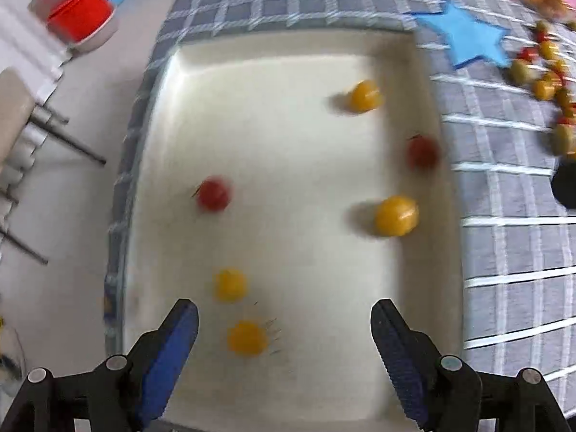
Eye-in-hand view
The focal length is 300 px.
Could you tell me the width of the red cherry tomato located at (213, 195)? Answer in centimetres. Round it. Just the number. 2
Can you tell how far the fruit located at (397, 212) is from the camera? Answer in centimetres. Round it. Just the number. 16
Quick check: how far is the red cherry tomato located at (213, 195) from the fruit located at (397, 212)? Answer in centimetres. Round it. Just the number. 11
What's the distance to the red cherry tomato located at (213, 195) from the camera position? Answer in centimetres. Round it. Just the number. 18
